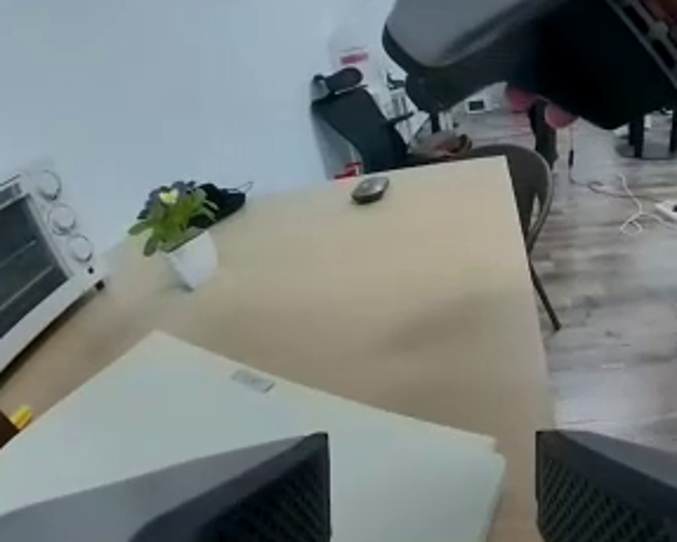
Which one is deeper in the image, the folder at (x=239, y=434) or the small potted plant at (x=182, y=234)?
the small potted plant
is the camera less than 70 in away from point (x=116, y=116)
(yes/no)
yes
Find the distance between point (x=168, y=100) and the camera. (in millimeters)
1141 mm
